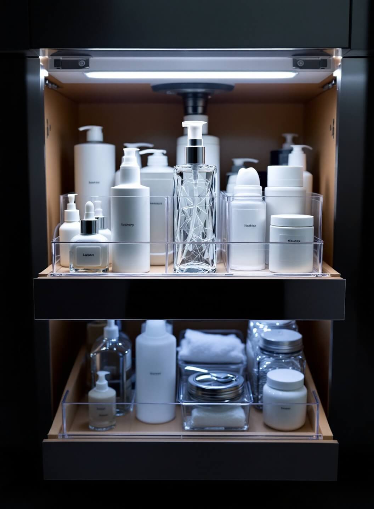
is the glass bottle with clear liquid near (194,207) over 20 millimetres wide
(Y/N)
Y

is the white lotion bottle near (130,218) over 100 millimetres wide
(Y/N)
N

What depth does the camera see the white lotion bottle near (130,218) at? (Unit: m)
Roughly 1.123 metres

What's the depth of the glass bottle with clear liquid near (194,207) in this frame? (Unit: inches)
Roughly 45.3 inches

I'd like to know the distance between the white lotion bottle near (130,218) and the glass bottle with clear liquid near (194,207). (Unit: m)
Roughly 0.092 metres

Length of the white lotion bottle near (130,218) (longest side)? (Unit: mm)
Roughly 170 millimetres

